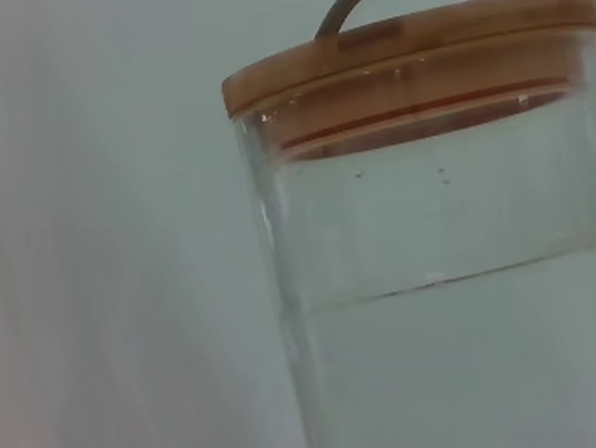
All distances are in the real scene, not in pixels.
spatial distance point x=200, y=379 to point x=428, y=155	59 cm.
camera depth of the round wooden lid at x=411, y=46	38 cm.
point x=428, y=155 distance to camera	39 cm.
